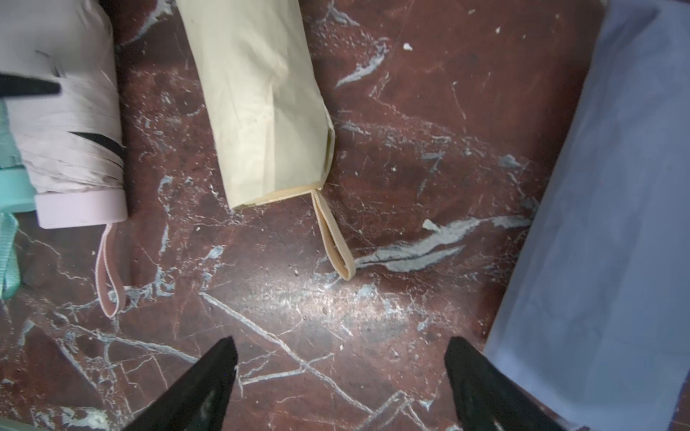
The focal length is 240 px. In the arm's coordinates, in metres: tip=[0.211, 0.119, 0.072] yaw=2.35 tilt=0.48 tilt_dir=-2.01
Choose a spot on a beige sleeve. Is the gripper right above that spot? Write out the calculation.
Beige sleeve: at (261, 105)
Where the gripper would land: (358, 293)
Gap right in the image ≈ -0.043 m
Gap up in the image ≈ 0.097 m
Image right, in the arm's axes = (cos(yaw), sin(yaw)) = (cos(2.35), sin(2.35)) = (-0.703, 0.711)
Image up, in the arm's axes = (-sin(yaw), cos(yaw)) = (-0.711, -0.703)
Move = gap right × image right + gap up × image up = -0.043 × (-0.703, 0.711) + 0.097 × (-0.711, -0.703) = (-0.039, -0.099) m
Target = tip + move = (0.211, 0.119) + (-0.039, -0.099) = (0.172, 0.020) m
Distance to move = √((-0.039)² + (-0.099)²) = 0.106 m
Lined up (within 0.02 m)? 0.106 ≥ 0.02, so no
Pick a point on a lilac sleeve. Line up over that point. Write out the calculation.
Lilac sleeve: at (605, 223)
Where the gripper would land: (358, 293)
Gap right in the image ≈ 0.109 m
Gap up in the image ≈ 0.047 m
Image right, in the arm's axes = (cos(yaw), sin(yaw)) = (cos(2.35), sin(2.35)) = (-0.703, 0.711)
Image up, in the arm's axes = (-sin(yaw), cos(yaw)) = (-0.711, -0.703)
Move = gap right × image right + gap up × image up = 0.109 × (-0.703, 0.711) + 0.047 × (-0.711, -0.703) = (-0.110, 0.044) m
Target = tip + move = (0.211, 0.119) + (-0.110, 0.044) = (0.101, 0.163) m
Distance to move = √((-0.110)² + 0.044²) = 0.118 m
Lined up already (within 0.02 m)? 0.118 ≥ 0.02, so no
